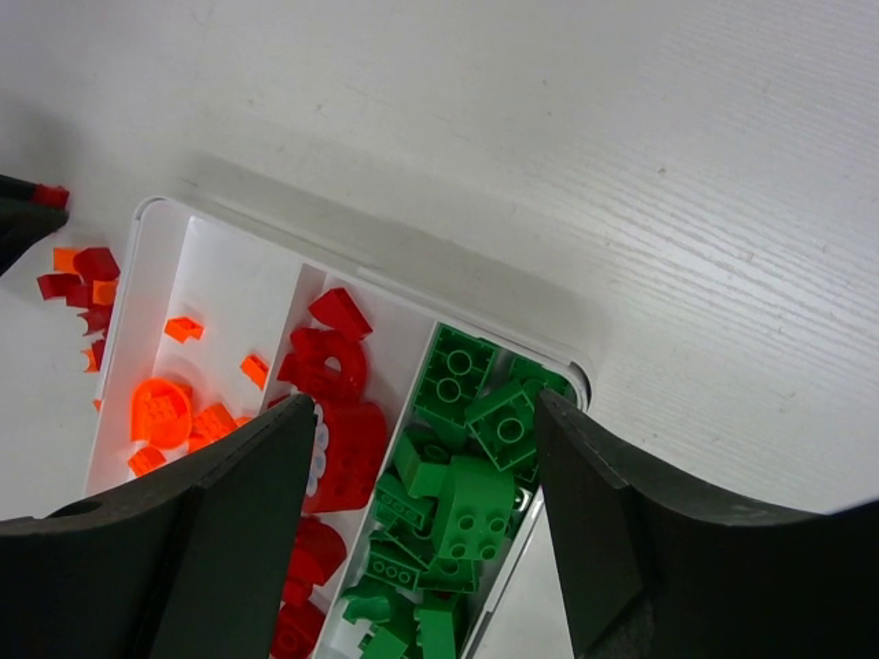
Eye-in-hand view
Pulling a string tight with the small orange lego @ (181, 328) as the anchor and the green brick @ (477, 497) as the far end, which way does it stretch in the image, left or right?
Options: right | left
right

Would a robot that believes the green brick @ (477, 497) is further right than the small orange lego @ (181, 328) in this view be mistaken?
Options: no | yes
no

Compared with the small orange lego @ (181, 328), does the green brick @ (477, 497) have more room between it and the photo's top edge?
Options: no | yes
yes

